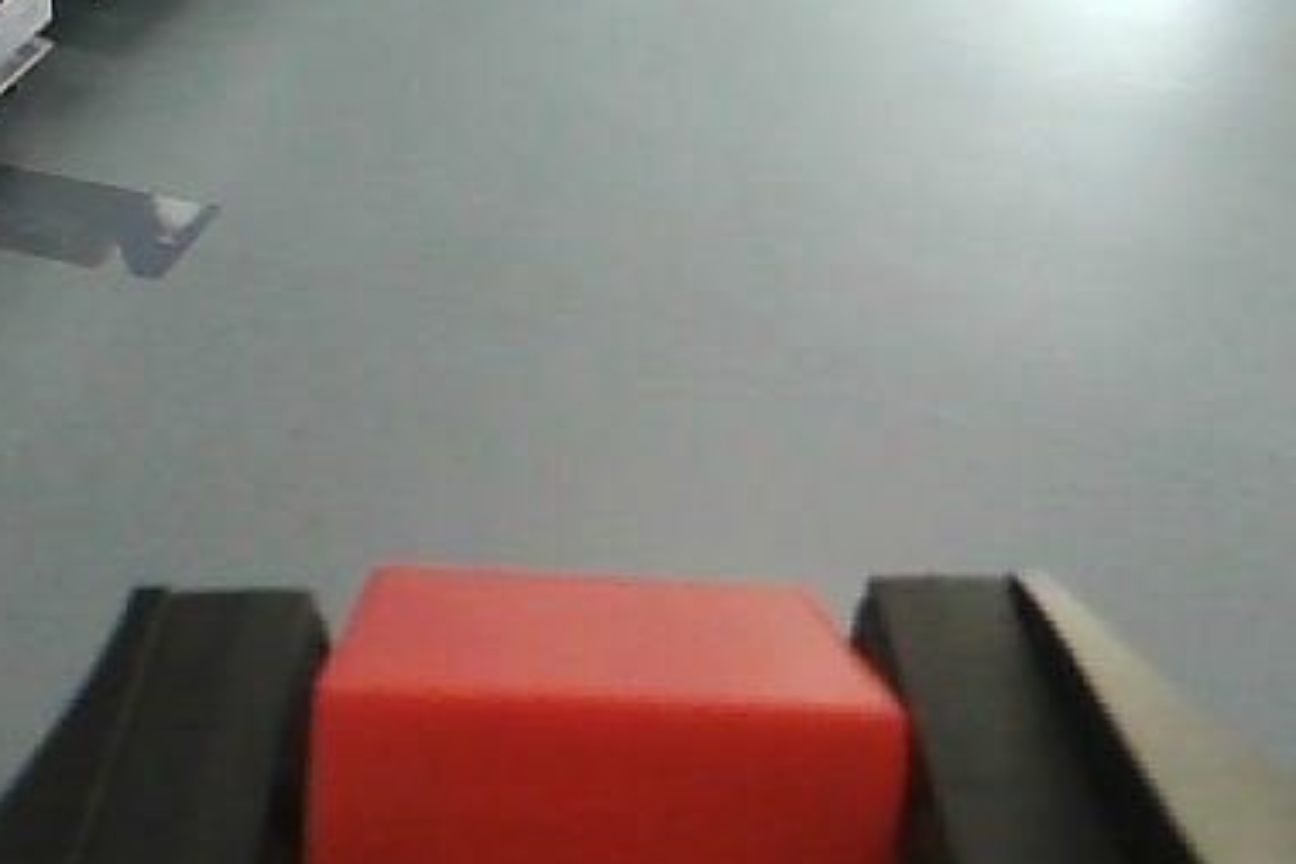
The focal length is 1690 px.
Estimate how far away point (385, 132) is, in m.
2.008
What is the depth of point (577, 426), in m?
1.591
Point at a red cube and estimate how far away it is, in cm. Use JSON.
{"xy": [608, 797], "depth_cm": 9.6}
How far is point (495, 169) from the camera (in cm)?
193.4
